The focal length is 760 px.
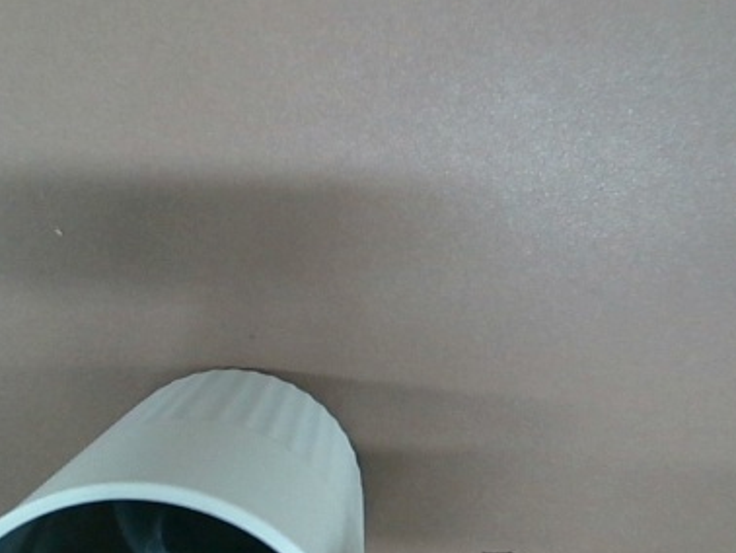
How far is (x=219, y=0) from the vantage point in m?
0.209

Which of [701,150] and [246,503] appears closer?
[246,503]

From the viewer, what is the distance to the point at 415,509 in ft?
0.735

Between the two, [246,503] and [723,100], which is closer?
[246,503]

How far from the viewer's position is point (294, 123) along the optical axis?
212 millimetres

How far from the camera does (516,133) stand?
210 millimetres

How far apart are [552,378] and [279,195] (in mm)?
95

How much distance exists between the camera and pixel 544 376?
21.8 cm

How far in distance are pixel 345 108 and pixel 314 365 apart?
0.073 metres

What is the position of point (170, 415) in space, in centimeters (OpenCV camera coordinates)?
(-4.6, 3.2, 17.5)

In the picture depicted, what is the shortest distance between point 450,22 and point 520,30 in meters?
0.019

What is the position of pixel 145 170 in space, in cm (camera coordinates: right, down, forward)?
(-6.2, -3.0, 21.5)

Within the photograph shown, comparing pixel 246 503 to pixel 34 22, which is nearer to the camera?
pixel 246 503

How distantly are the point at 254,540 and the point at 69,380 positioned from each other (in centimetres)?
7.3

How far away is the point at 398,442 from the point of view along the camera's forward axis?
22.2 cm

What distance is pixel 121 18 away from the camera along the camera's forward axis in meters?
0.211

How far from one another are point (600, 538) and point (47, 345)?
17.5 centimetres

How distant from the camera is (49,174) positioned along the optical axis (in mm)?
217

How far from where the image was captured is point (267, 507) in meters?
0.140

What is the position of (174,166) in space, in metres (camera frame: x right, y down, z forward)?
(-0.054, -0.031, 0.215)

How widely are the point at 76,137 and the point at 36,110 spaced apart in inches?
0.52
